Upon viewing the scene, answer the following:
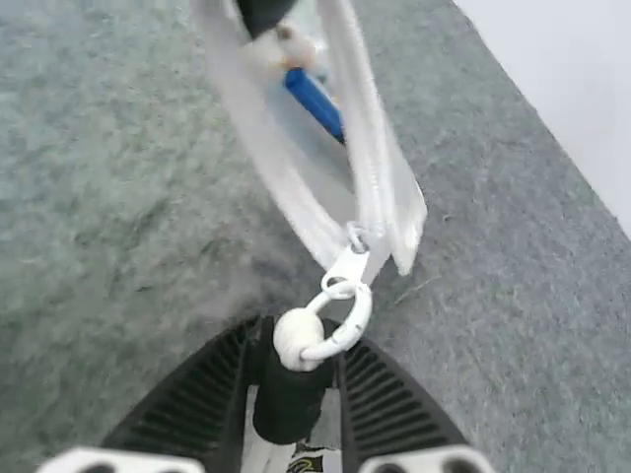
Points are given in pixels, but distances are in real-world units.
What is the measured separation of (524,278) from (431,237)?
0.08 meters

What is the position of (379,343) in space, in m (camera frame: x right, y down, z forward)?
(0.032, 0.064, 0.266)

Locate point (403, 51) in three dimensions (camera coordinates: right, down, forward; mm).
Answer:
(67, -159, 382)

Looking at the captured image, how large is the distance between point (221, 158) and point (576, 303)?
281mm

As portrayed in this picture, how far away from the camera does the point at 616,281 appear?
365mm

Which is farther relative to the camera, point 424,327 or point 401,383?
point 424,327

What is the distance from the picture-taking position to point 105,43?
0.28 metres

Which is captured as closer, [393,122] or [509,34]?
[393,122]

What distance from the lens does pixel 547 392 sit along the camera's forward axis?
0.30 metres

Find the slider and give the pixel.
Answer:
(347, 265)

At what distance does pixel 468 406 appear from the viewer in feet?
0.89

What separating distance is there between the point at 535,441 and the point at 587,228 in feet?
0.62

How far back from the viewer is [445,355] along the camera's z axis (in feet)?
0.92

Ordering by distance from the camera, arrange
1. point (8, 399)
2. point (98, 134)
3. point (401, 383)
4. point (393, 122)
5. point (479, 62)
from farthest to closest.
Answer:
point (479, 62) → point (393, 122) → point (98, 134) → point (8, 399) → point (401, 383)

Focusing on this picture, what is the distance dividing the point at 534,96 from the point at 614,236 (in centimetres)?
14.7

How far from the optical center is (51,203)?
23.4 centimetres

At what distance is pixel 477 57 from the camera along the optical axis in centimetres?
41.8

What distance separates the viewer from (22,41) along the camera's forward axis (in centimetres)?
26.1
